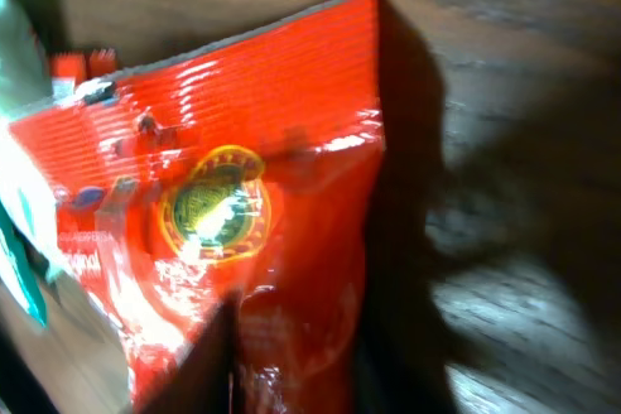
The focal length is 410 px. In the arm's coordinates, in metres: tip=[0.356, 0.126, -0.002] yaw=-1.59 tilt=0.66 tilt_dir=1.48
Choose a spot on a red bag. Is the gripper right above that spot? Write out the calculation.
Red bag: pixel (206, 160)
Going straight down, the gripper lands at: (314, 304)
Gap right in the picture ≈ -0.022 m
Gap up in the picture ≈ 0.038 m
Picture right, in the arm's axes = (cos(yaw), sin(yaw)) = (cos(-1.59), sin(-1.59)) = (-0.019, -1.000)
Picture up, in the arm's axes = (-sin(yaw), cos(yaw)) = (1.000, -0.019)
Move = gap right × picture right + gap up × picture up = -0.022 × (-0.019, -1.000) + 0.038 × (1.000, -0.019) = (0.038, 0.021) m
Goal = tip + move = (0.356, 0.126) + (0.038, 0.021) = (0.394, 0.147) m
Distance to move = √(0.038² + 0.021²) = 0.043 m
Lined up (within 0.02 m)? 0.043 ≥ 0.02, so no
